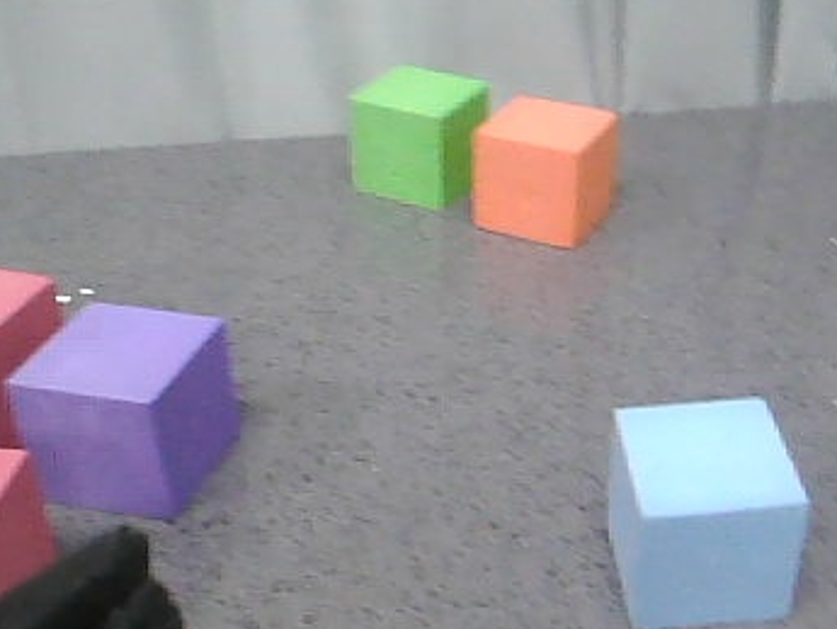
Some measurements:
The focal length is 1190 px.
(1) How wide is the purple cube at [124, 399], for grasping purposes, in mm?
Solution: 91 millimeters
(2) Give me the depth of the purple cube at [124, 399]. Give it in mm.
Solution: 442 millimeters
